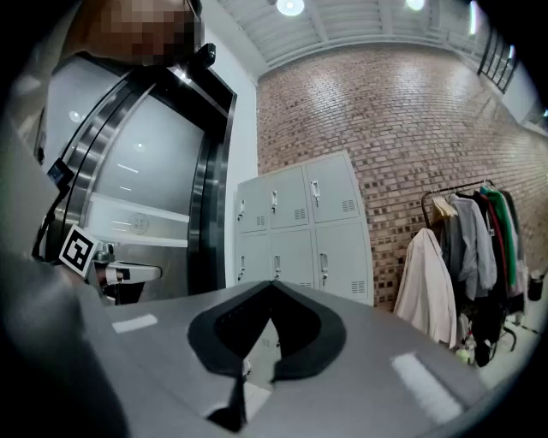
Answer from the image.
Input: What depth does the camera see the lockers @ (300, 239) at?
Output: Estimated at 76.1 cm.
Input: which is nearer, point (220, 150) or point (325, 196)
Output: Point (325, 196) is in front.
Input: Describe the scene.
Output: A wide fisheye view shows a room with a brick wall and a bank of pale grey metal compartments with small handles. Clothes hang on a dark rack to the right, and a dark-framed glass door or panel stands on the left. Bright lights are mounted on the white ceiling.
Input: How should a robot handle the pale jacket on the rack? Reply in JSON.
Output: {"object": "pale jacket", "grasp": "pinch the fabric near the shoulder", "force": "gentle", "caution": "avoid snagging the neighbouring clothes or tipping the rack"}
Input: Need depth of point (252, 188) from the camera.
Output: Roughly 103.6 cm from the viewpoint.
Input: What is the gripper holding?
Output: The gripper doesn't appear to be holding anything.
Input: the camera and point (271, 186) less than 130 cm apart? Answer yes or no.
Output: yes
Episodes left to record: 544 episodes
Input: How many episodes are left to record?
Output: 544 episodes.
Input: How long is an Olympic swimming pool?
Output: An Olympic swimming pool is 50 metres long.
